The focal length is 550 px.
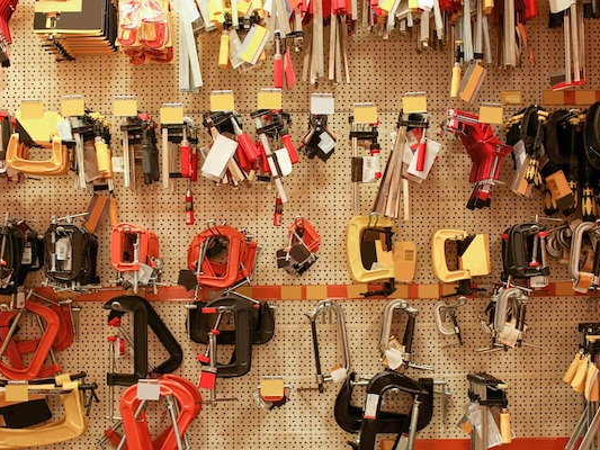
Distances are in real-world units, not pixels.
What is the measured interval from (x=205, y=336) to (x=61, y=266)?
831mm

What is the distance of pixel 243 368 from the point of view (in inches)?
114

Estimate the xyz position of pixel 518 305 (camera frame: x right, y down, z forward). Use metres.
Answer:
(1.18, 0.43, 3.00)

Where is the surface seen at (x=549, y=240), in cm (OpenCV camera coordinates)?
(138, 8, 307)

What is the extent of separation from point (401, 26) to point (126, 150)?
160 cm

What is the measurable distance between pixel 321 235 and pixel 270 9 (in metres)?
1.23

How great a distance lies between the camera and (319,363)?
304cm

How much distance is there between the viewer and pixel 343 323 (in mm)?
3021

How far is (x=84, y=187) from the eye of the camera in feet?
9.43

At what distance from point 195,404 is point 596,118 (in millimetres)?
2547

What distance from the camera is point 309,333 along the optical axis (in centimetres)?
311

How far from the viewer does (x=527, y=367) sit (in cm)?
315

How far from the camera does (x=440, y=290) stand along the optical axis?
3110 mm

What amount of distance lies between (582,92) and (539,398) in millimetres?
1737

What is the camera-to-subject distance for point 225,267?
9.97 ft

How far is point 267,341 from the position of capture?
3.03 meters

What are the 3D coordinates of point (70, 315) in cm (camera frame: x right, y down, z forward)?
(-128, 51, 308)

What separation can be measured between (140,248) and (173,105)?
0.77 metres
